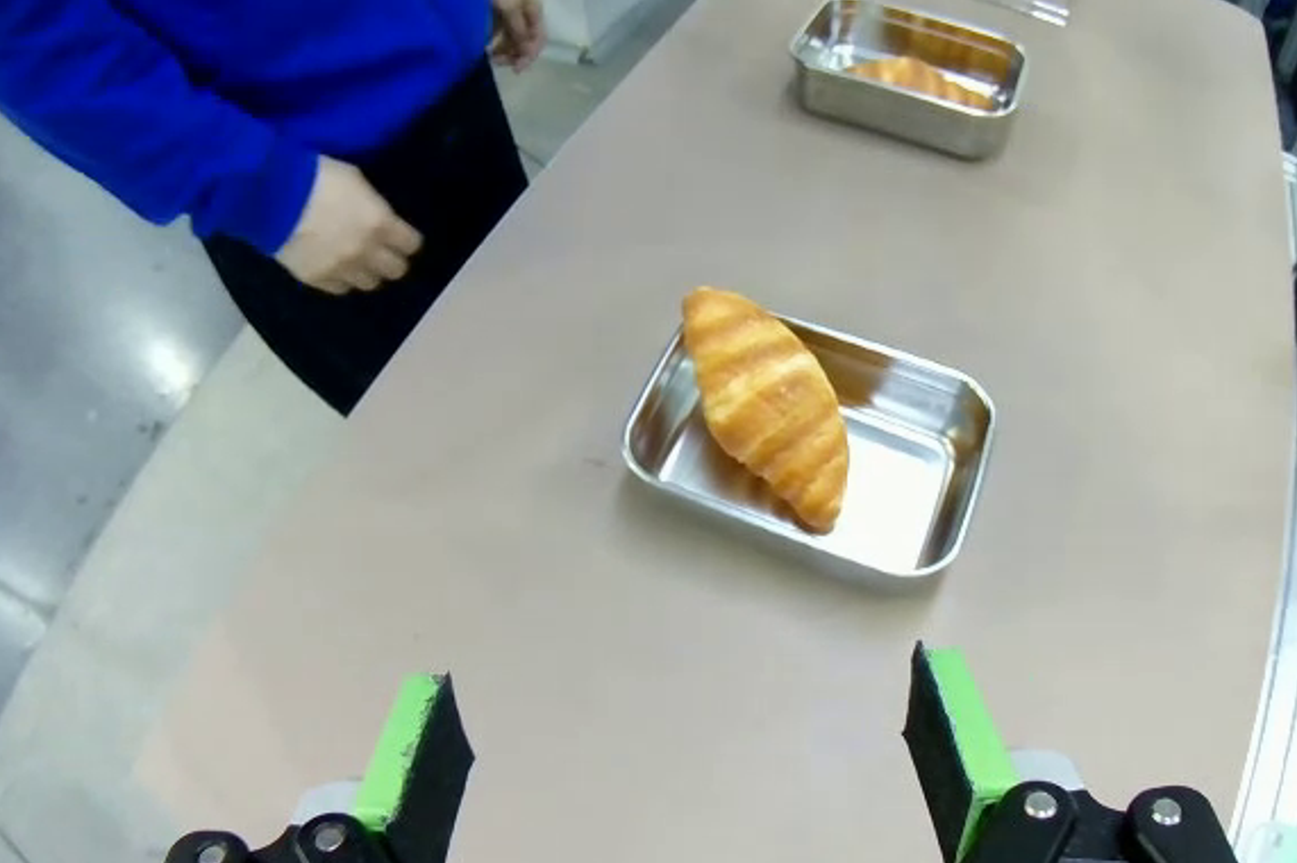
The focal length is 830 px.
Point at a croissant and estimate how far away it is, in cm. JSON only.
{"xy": [768, 398], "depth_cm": 42.3}
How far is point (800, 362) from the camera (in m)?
0.429
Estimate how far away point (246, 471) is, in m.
1.590
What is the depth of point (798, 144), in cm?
62.0
